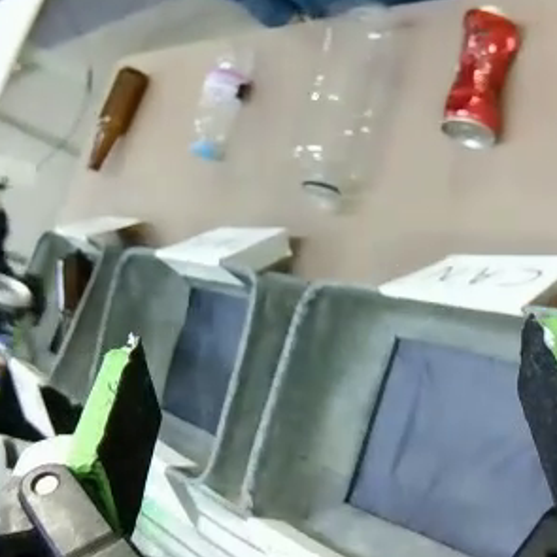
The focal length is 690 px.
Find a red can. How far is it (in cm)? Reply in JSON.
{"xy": [472, 118], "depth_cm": 59.8}
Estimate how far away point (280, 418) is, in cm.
56.2
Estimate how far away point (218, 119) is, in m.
0.953
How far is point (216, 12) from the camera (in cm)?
275.9
